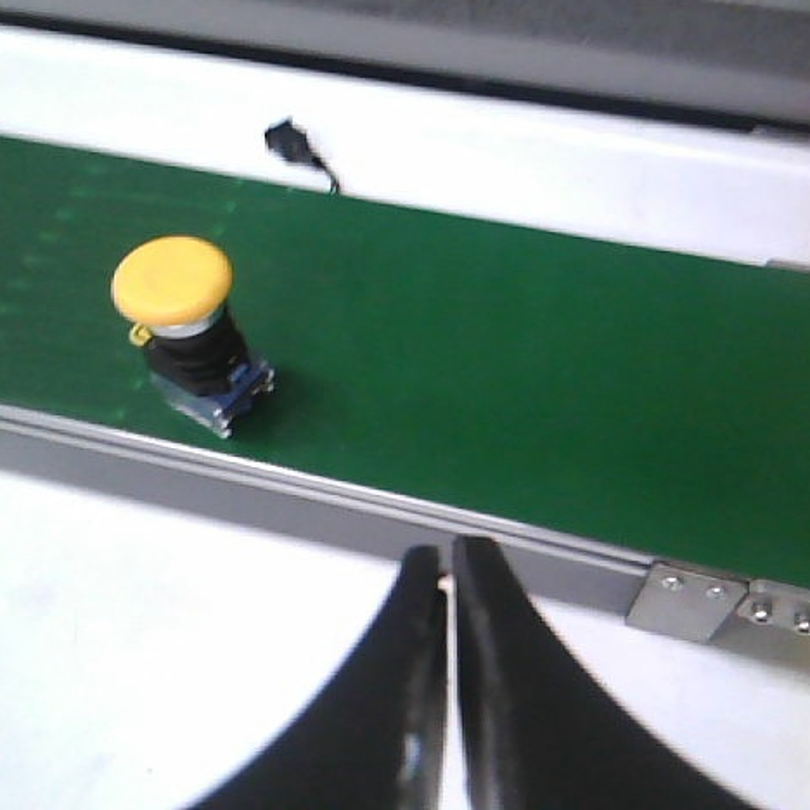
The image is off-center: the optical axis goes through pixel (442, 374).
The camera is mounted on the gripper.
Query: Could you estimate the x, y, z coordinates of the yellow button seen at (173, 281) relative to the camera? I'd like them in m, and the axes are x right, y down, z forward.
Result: (-0.084, -0.029, 0.268)
